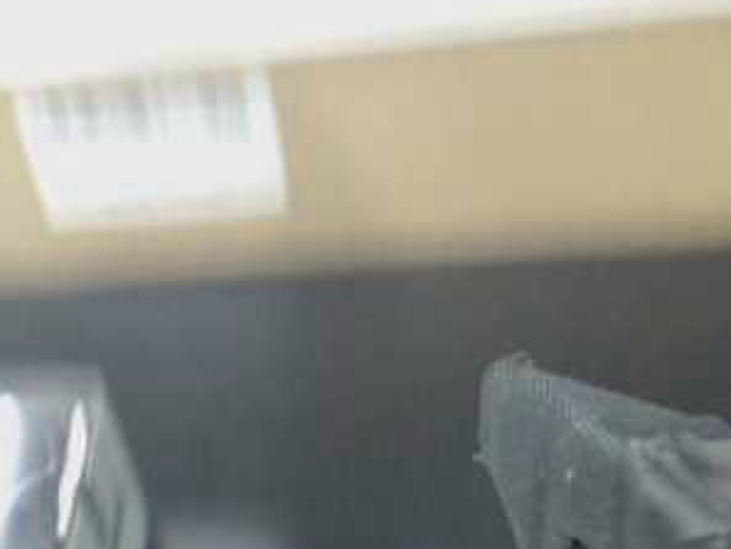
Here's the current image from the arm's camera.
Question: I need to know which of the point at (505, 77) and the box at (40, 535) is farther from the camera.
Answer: point at (505, 77)

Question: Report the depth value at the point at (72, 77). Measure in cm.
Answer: 39.8

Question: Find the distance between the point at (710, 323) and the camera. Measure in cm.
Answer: 42.1

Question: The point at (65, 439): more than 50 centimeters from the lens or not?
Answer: no

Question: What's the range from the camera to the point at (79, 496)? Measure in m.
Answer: 0.336

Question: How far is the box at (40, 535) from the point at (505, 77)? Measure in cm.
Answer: 16.4

